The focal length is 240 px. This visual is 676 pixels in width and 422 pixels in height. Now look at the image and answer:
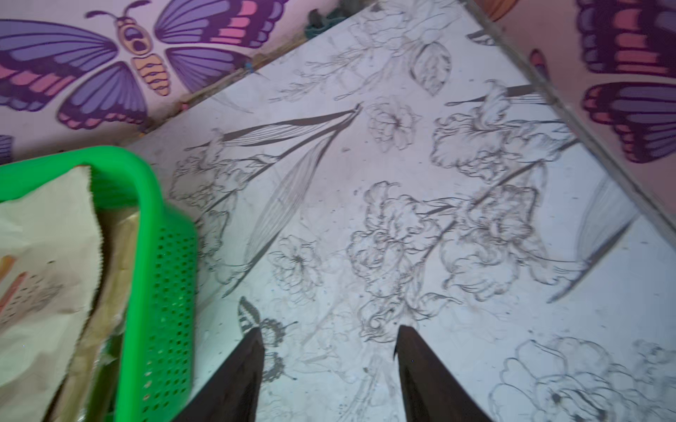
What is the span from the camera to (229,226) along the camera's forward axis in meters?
0.268

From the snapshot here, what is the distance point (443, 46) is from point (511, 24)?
10.4cm

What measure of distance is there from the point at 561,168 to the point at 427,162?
4.62 inches

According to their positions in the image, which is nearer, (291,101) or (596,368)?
(596,368)

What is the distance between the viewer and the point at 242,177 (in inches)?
11.01

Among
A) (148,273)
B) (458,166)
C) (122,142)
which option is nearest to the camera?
(148,273)

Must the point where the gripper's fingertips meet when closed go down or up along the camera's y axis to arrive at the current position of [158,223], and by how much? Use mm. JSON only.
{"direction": "up", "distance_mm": 39}

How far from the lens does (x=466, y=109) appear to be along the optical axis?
0.248 meters

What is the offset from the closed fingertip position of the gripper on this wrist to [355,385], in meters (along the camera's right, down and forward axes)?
(0.020, 0.096, 0.114)

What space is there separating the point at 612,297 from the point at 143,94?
0.538 meters

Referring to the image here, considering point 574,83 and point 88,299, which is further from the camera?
point 574,83

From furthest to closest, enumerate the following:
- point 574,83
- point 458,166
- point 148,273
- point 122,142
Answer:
point 122,142 → point 574,83 → point 458,166 → point 148,273

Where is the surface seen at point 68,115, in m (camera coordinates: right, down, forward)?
(-0.335, -0.108, 0.300)

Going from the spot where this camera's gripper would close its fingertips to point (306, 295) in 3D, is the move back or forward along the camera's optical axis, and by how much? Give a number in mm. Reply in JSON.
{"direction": "forward", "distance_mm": 140}

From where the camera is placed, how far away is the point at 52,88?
0.272m

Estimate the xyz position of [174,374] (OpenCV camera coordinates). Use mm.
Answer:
(-136, 134, 203)

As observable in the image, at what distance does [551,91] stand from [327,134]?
0.269 m

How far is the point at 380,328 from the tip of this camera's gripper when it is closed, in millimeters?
139

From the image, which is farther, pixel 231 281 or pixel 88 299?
pixel 231 281

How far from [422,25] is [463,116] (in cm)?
12.2

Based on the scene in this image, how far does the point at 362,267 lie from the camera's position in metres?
0.231

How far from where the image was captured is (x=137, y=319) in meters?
0.161

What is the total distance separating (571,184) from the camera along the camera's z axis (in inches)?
8.43

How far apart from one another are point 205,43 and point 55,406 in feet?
1.167

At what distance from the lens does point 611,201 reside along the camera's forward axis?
205mm

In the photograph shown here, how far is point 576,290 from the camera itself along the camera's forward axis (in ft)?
0.641

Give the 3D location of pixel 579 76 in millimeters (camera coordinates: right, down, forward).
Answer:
(261, -128, 250)
